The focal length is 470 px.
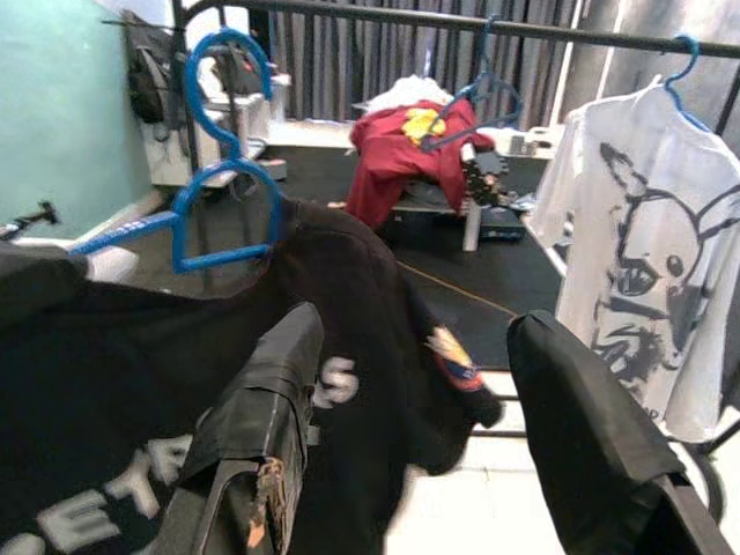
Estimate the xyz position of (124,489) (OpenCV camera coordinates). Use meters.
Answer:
(-0.155, 0.140, 0.290)

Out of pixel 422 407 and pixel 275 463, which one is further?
pixel 422 407

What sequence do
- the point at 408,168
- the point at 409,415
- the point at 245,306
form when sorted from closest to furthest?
the point at 245,306, the point at 409,415, the point at 408,168

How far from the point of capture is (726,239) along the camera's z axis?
591 millimetres

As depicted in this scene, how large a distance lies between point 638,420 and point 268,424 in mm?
56

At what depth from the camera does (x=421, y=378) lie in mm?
404

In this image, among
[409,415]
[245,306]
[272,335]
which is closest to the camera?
[272,335]

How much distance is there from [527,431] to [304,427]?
4.4cm

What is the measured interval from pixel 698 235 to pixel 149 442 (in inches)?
27.06

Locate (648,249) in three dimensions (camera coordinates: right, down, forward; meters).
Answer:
(0.416, -0.028, 0.694)

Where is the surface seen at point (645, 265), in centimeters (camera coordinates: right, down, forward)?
(41.5, -0.4, 69.9)

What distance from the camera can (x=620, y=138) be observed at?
70.2 centimetres

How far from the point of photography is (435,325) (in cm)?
40.3

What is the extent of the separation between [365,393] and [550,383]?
0.977ft

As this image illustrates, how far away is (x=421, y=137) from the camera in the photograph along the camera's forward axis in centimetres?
172.0

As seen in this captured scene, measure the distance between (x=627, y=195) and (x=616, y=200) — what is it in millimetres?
23

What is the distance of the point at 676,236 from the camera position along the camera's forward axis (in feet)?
2.145

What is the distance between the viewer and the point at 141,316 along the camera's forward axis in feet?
0.879

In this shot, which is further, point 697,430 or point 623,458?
point 697,430

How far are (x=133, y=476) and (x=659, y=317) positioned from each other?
715 mm

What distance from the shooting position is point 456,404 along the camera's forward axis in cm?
41.8

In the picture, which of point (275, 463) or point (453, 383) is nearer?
point (275, 463)

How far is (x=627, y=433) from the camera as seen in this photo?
6.8 centimetres
